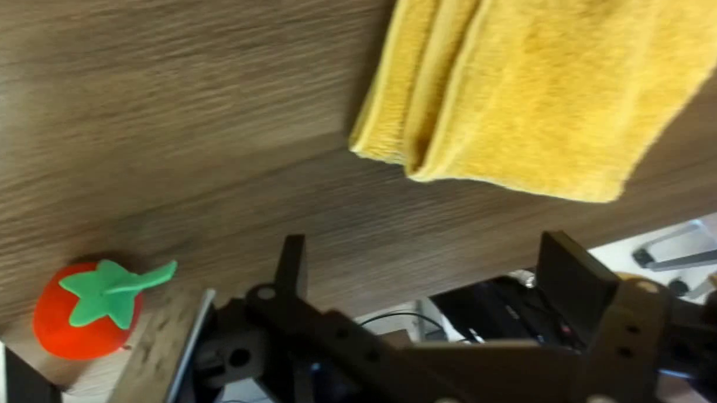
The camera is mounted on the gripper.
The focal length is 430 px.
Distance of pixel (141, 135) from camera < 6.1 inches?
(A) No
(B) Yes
A

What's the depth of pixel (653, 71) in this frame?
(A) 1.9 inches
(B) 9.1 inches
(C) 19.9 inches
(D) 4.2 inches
B

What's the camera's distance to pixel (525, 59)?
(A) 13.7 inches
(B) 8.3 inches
B

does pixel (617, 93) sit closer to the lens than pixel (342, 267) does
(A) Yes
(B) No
A

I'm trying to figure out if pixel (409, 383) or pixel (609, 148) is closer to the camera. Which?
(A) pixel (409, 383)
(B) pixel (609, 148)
A

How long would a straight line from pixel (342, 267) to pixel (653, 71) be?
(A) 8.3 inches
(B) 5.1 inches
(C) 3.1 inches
A

